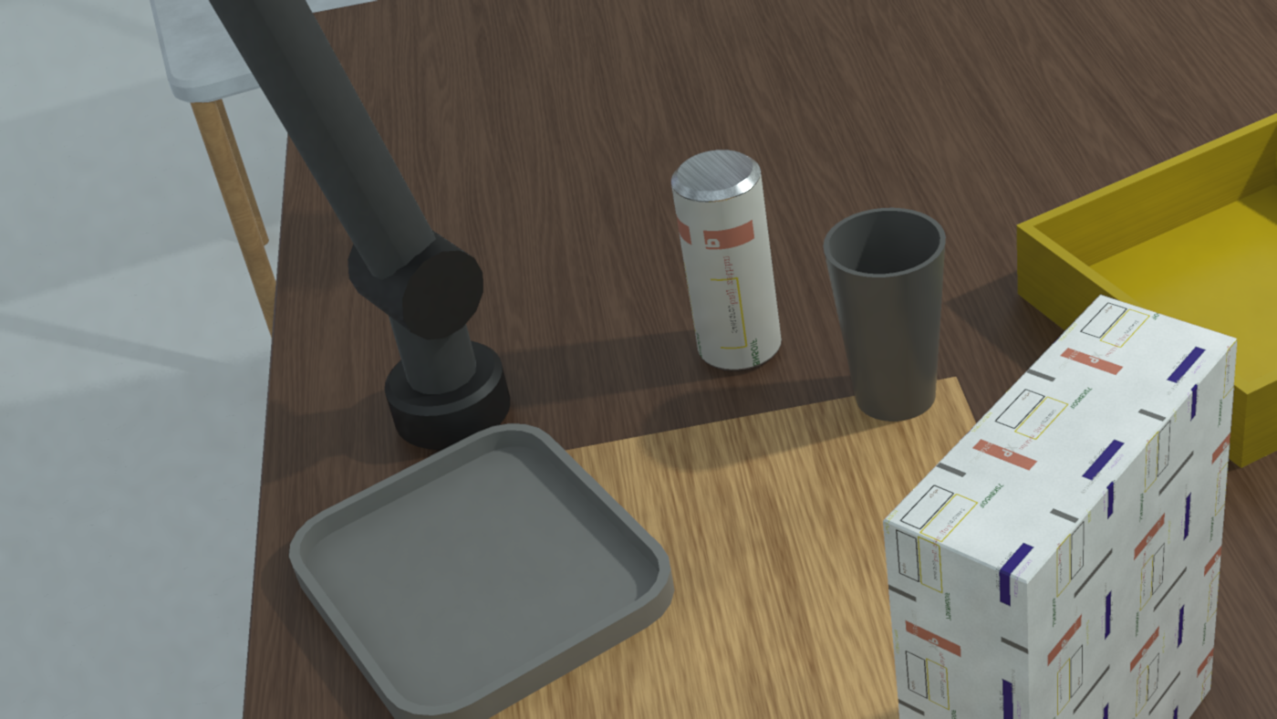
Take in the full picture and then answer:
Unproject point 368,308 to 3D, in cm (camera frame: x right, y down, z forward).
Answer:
(-18.7, -3.5, 121.3)

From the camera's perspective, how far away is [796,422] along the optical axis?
3.446ft

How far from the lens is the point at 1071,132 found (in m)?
1.257

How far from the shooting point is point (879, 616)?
91.9 cm

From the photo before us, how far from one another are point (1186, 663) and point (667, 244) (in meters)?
0.524

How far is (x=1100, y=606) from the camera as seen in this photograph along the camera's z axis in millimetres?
695

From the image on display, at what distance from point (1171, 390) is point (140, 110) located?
253.5 centimetres

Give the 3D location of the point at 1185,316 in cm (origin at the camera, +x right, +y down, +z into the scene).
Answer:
(33.4, -2.6, 107.1)

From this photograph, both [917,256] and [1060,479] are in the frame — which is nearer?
[1060,479]

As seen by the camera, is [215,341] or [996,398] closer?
[996,398]

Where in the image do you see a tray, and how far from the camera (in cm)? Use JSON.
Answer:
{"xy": [480, 575], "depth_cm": 98.3}

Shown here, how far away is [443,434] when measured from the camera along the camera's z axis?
1.067 metres

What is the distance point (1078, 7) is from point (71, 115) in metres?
2.068

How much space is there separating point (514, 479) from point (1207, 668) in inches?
16.11

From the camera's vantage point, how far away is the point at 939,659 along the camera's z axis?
2.271ft

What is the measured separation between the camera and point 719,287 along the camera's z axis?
1.055 m

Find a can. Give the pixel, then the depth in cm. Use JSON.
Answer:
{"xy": [727, 259], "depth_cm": 104.1}

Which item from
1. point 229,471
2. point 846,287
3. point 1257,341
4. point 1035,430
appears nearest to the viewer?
point 1035,430

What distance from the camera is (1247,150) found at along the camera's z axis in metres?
1.136
